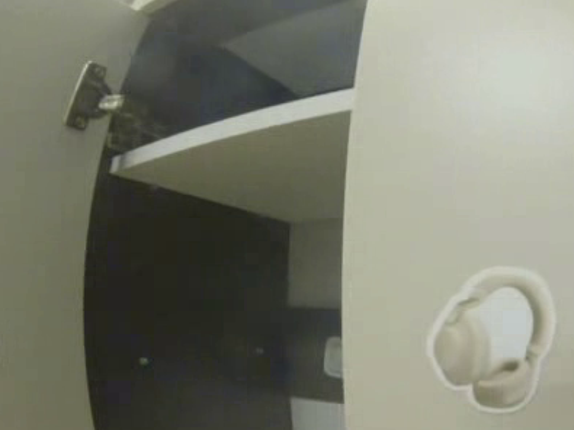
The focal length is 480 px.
Can you tell how far the surface at (x=532, y=382) is from the camera in millimeters?
Roughly 123mm.
whether the surface at (x=385, y=276) is farther from the viewer than the surface at (x=249, y=311)
Reply YES or NO.
NO.
From where this photo was taken, how far away is the surface at (x=522, y=50) in millimeters?
Roughly 154mm.
How far from the camera would you say the surface at (x=102, y=218) is in millimeters?
Roughly 355mm.
Is the surface at (x=346, y=143) less than 100mm from the camera? Reply YES or NO.
NO.
i need the depth for the surface at (x=183, y=202)
Measure in millimeters.
Roughly 439mm.
Distance from the surface at (x=249, y=311) to the surface at (x=102, y=218) in millimeters?
Roughly 208mm.
